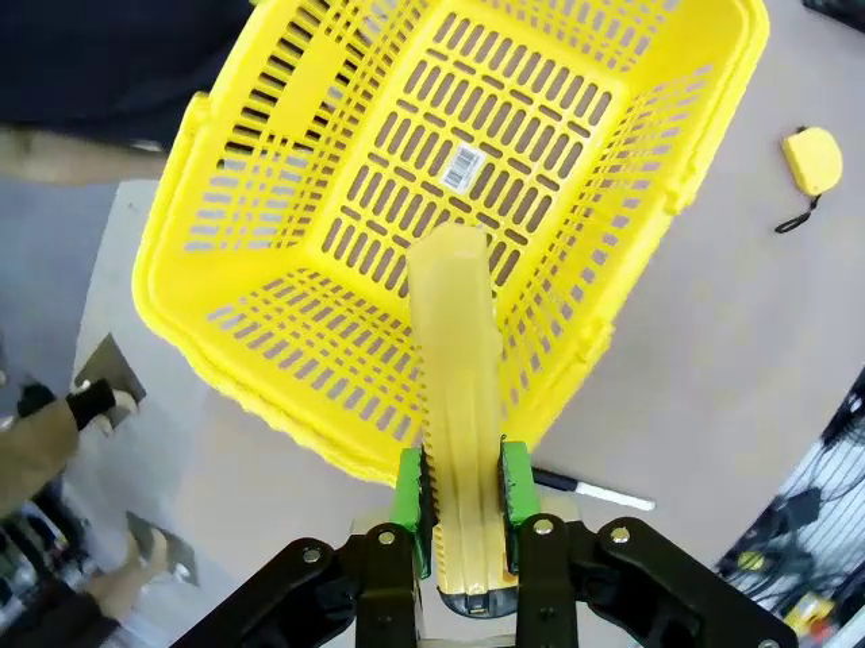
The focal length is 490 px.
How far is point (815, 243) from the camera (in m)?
0.36
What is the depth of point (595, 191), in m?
0.33
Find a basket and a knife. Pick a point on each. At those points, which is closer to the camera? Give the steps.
Basket: at (607, 243), depth ≈ 25.8 cm
Knife: at (458, 366), depth ≈ 12.6 cm
Comparison: 12.6 < 25.8
Closer to the camera: knife
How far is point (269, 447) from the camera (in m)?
0.51
